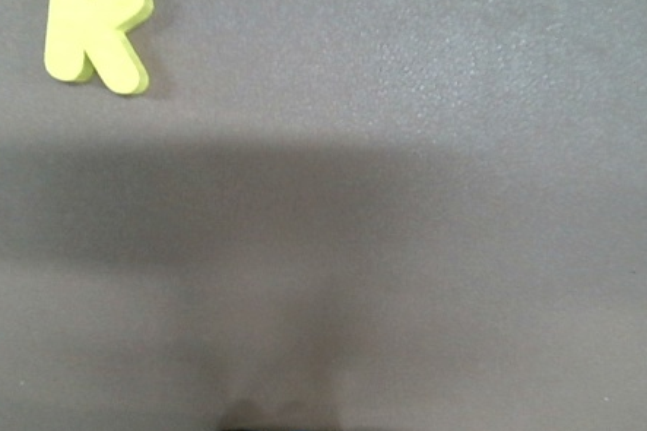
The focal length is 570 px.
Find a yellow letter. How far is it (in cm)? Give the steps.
Pixel: (92, 15)
Opposite edges: (48, 2), (150, 11)
Span in the image = sqrt((150 - 48)^2 + (11 - 2)^2) = 102 px
Actual span ≈ 2.2 cm
Depth = focal length * actual span / span in the image = 570 * 2.2 / 102 = 12.3 cm
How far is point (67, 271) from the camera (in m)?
0.146
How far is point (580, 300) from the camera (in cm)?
14.2
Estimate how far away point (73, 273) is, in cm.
14.6
